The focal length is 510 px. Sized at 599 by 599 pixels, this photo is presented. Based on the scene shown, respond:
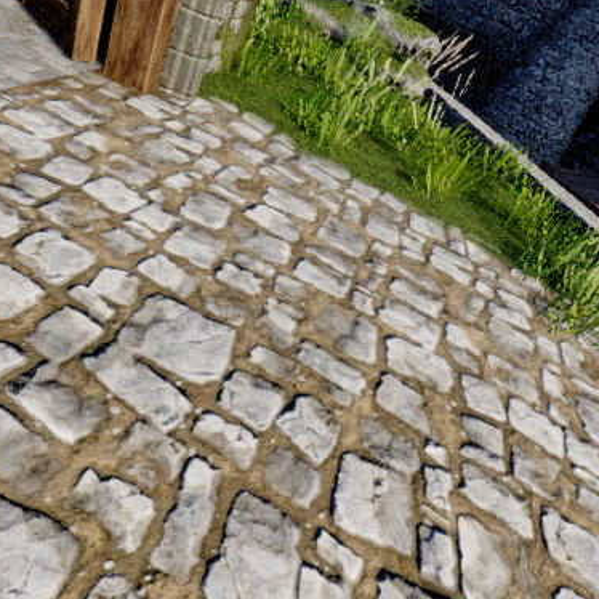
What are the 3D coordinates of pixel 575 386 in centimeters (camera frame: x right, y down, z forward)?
(180, 54, 349)

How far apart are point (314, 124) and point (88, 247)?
289 cm

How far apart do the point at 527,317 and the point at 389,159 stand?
2.33 metres

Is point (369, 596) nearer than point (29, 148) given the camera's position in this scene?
Yes

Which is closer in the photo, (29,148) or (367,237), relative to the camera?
(29,148)

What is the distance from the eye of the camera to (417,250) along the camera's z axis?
13.3 ft

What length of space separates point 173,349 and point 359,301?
4.20 feet

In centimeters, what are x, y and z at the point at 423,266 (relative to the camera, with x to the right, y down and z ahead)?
(93, -27, 389)

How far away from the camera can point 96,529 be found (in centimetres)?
174

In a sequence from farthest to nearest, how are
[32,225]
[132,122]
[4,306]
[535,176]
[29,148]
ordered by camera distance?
[535,176]
[132,122]
[29,148]
[32,225]
[4,306]

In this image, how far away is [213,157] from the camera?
3.85 metres

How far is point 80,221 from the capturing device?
2734mm

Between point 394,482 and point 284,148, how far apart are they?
3093 millimetres

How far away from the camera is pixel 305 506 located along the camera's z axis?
210cm

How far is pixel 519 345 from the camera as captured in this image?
3.59 meters

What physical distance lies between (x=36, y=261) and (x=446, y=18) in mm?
20098

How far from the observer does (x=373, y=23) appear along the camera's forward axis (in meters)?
8.27

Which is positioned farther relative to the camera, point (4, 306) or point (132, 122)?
point (132, 122)

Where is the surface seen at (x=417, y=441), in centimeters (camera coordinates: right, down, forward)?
(56, 65, 257)

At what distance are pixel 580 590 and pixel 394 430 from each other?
94cm

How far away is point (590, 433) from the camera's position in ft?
10.4

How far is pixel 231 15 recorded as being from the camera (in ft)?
15.6

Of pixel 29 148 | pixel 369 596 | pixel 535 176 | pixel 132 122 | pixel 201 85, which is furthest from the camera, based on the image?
pixel 535 176
